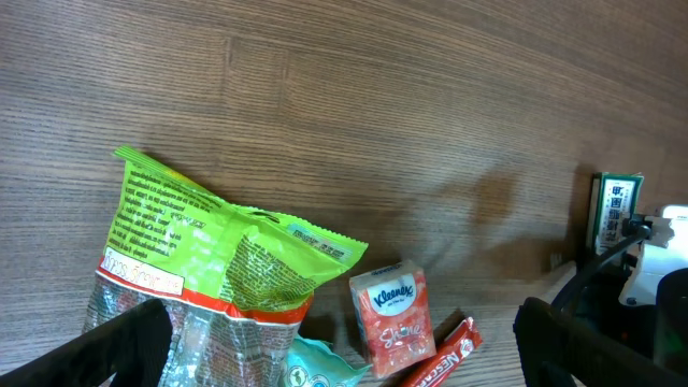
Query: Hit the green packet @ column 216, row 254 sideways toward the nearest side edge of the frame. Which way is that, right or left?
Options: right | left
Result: left
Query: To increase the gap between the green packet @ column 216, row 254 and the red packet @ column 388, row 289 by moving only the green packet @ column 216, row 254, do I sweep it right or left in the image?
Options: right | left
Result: left
